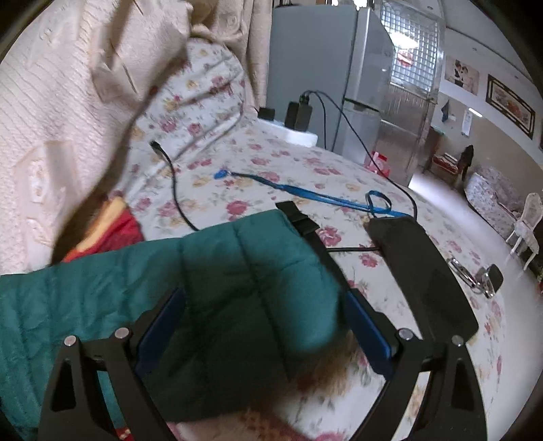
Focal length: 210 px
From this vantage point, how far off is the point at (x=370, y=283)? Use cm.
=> 14.0 cm.
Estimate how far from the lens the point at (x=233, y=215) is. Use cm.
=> 21.0 cm.
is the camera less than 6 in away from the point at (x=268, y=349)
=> Yep.
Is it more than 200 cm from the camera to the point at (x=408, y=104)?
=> Nope.
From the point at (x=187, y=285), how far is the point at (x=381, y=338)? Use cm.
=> 10.7 cm.
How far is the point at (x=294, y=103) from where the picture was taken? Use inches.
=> 15.8 in.
